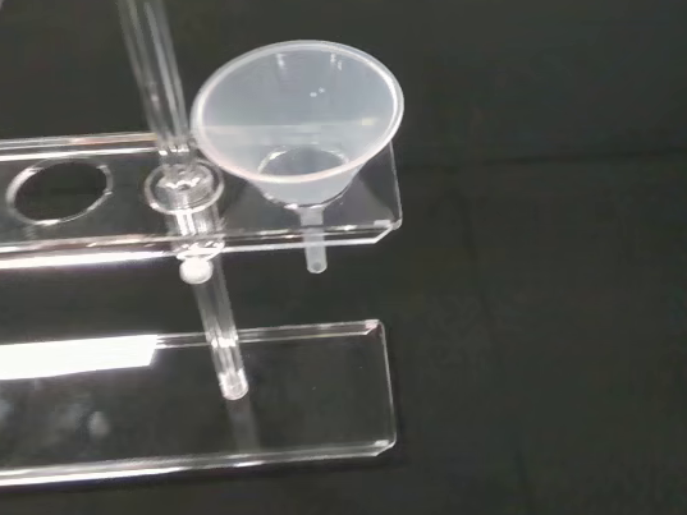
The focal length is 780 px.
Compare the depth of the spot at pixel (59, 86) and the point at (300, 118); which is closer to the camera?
the point at (300, 118)
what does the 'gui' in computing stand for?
graphical user interface
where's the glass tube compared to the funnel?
it's in the rack, just to the left of the funnel.
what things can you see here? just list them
plastic funnel, clear rack, clear glass tube
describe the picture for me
a clear plastic rack on a black surface holds a translucent funnel and a clear glass tube with a tap-like fitting.
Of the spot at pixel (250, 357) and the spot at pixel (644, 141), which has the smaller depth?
the spot at pixel (250, 357)
